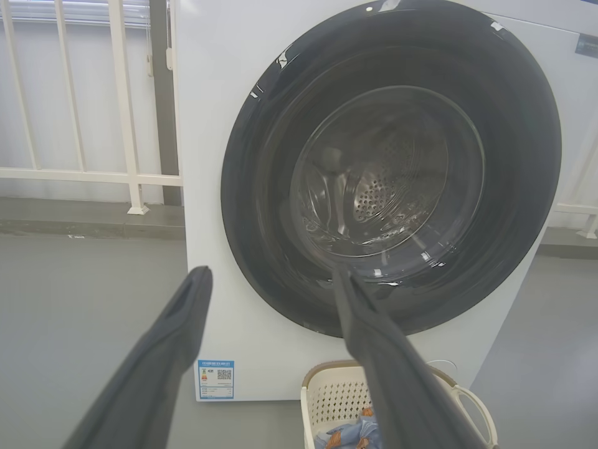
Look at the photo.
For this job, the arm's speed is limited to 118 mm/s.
[request] By what amount is the spot at <503, 181> deeper than the spot at <370, 337>? [millimetres] Don't use digits.
[reply] Three hundred ninety-four millimetres
[request] Looking at this photo, is the spot at <74, 367> or the spot at <560, 304> farther from where the picture was taken?
[reply] The spot at <560, 304>
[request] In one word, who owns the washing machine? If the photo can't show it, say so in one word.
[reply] Unknown
[request] camera to the white railing located at <25, 174> longer than camera to the door located at <517, 156>?
[reply] Yes
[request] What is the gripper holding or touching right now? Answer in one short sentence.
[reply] The gripper does not appear to be holding anything.
[request] please estimate depth for the spot at <12, 55>
[millimetres] Don't use digits.
[reply] One thousand forty millimetres
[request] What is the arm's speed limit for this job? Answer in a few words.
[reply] 118 mm/s
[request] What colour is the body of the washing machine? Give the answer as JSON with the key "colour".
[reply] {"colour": "white"}
